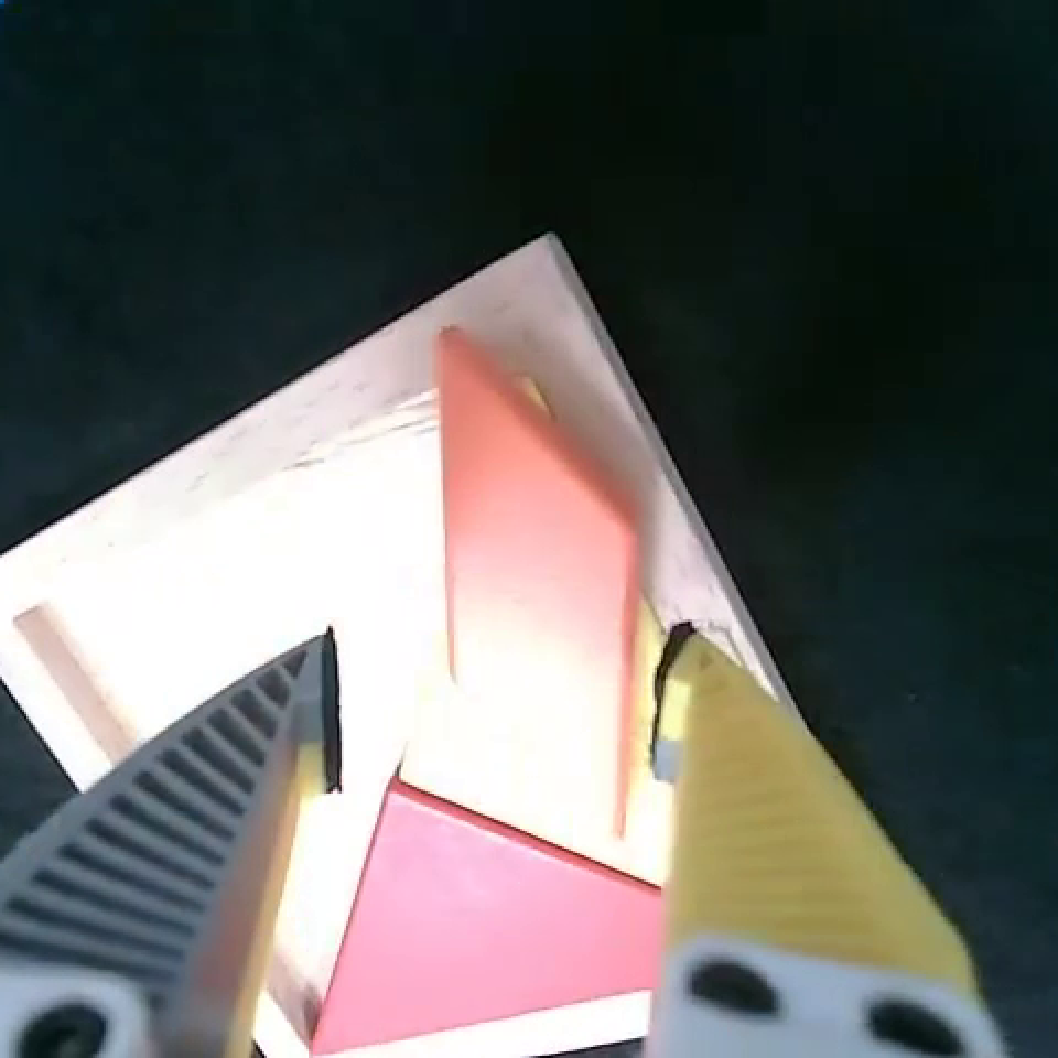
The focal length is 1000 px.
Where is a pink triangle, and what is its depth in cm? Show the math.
Pixel: (483, 926)
Edge pixels: (351, 916), (618, 996)
Size in pixels = sqrt((618 - 351)**2 + (996 - 916)**2) = 279 px
Actual size ~ 4.8 cm
Depth = focal length * actual size / size in pixels = 1000 * 4.8 / 279 = 17.2 cm
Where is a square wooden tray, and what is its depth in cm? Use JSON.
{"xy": [241, 450], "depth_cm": 15.7}
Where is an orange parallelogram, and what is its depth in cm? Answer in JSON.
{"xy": [536, 552], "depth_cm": 13.6}
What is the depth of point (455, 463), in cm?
13.4
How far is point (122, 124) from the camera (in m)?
0.148
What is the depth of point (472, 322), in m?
0.139
